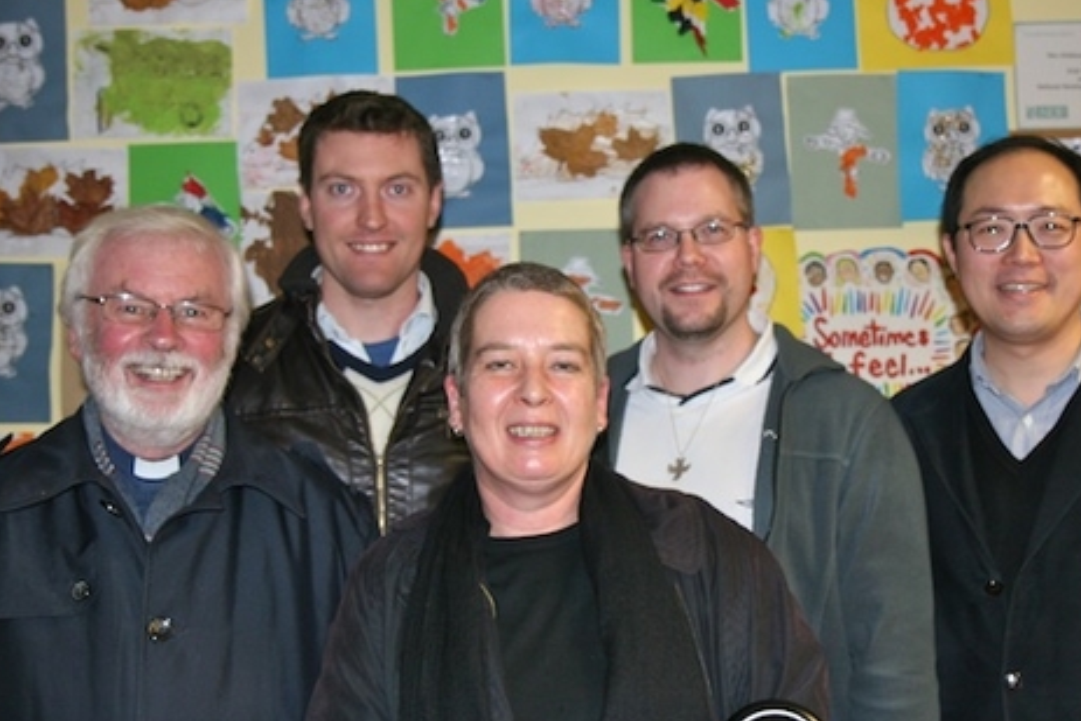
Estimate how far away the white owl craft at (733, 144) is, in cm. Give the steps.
Edges: (750, 105), (751, 185)
Real size ~ 22.1 cm
Size in pixels = sqrt((751 - 750)**2 + (185 - 105)**2) = 80 px
Focal length ~ 1040 px
Distance from the camera = focal length * real size / size in pixels = 1040 * 22.1 / 80 = 287.3 cm
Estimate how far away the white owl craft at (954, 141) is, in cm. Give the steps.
Edges: (943, 108), (943, 186)
Real size ~ 21.6 cm
Size in pixels = 186 - 108 = 78 px
Distance from the camera = focal length * real size / size in pixels = 1040 * 21.6 / 78 = 288.0 cm
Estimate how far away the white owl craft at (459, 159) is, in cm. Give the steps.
Edges: (450, 114), (467, 196)
Real size ~ 22.8 cm
Size in pixels = sqrt((467 - 450)**2 + (196 - 114)**2) = 84 px
Distance from the camera = focal length * real size / size in pixels = 1040 * 22.8 / 84 = 282.3 cm
